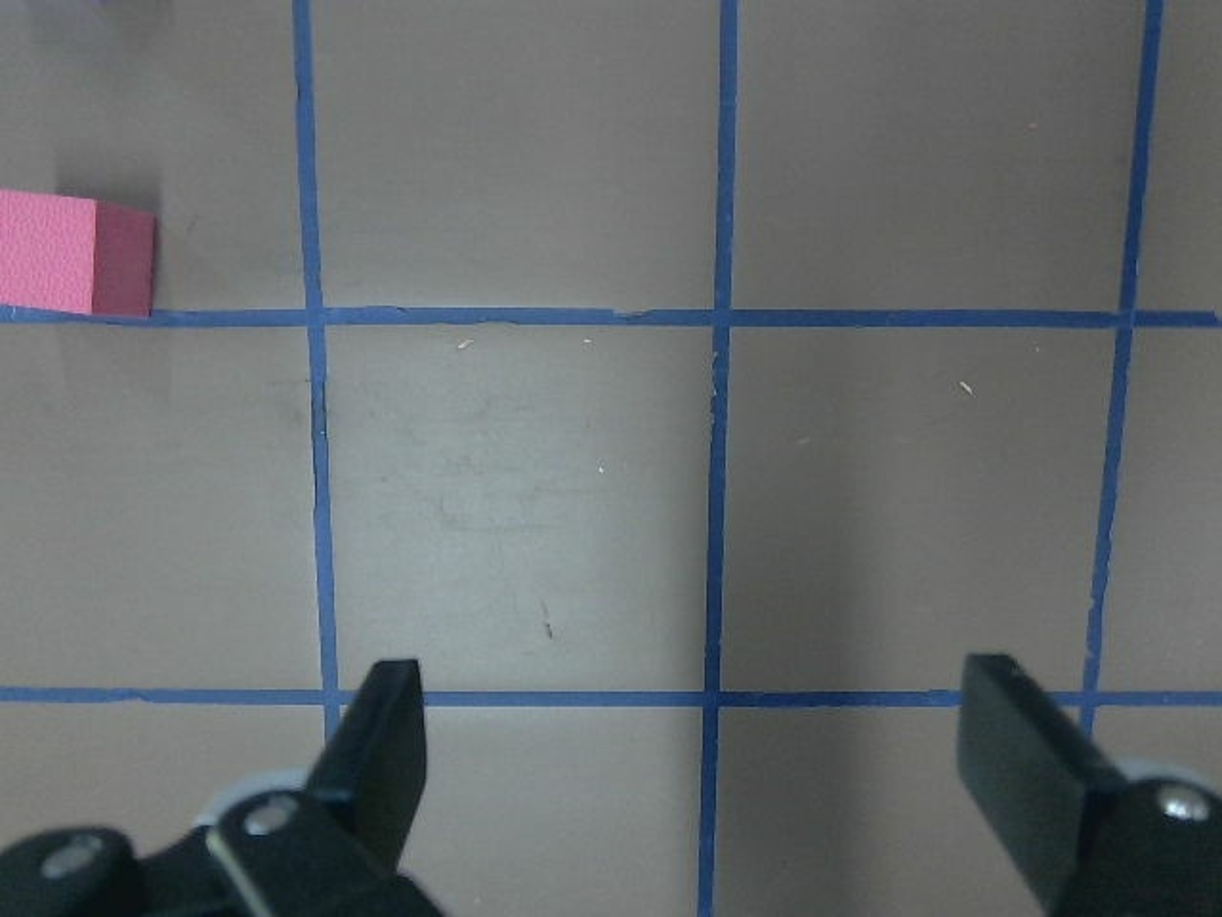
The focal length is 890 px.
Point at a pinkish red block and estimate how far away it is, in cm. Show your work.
Pixel: (73, 253)
Edges: (68, 310), (81, 200)
Size in pixels = √((81 − 68)² + (310 − 200)²) = 111 px
True size ≈ 5.7 cm
Depth = focal length × true size / size in pixels = 890 × 5.7 / 111 = 45.7 cm
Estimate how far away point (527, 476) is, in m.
0.542
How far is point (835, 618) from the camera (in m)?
0.557
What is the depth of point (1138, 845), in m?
0.091
